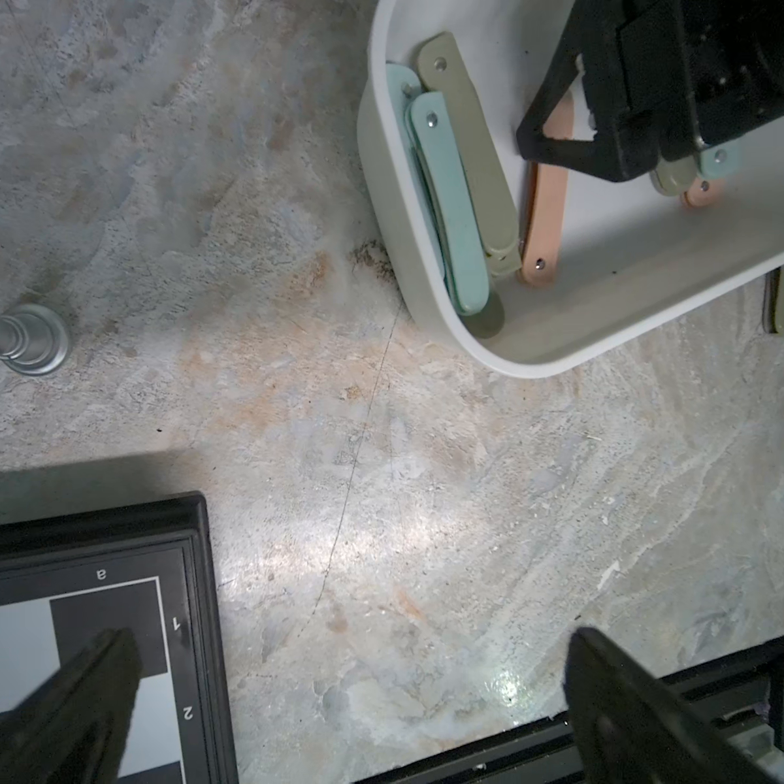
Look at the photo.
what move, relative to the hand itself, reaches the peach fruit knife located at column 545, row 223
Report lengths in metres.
right by 0.107 metres; up by 0.060 metres; forward by 0.186 metres
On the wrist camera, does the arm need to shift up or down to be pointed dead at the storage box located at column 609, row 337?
up
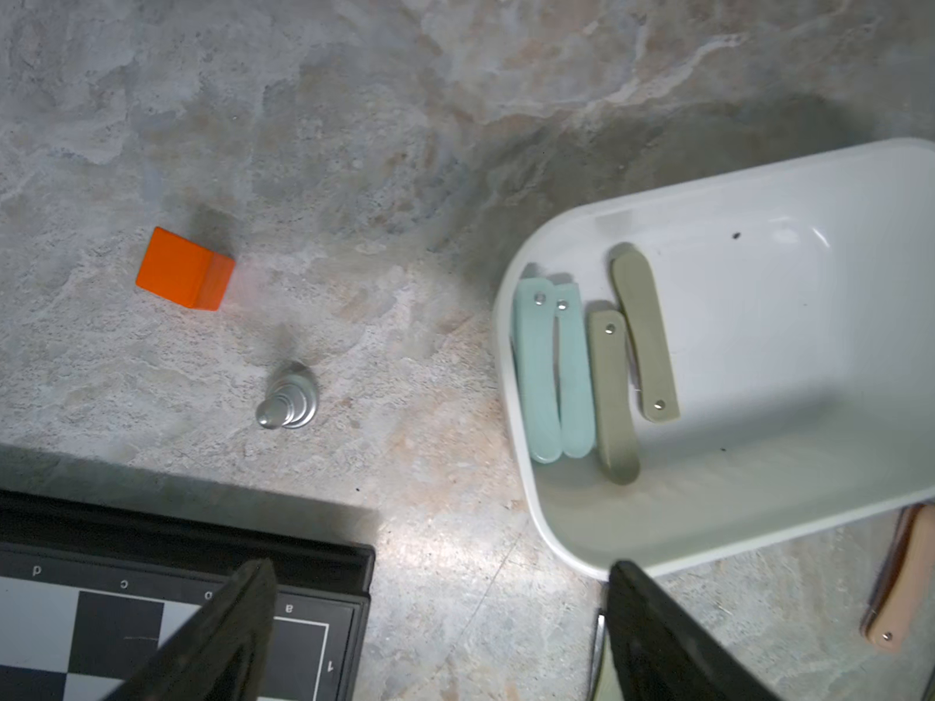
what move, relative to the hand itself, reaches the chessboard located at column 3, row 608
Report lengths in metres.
left by 0.202 metres; down by 0.092 metres; forward by 0.052 metres
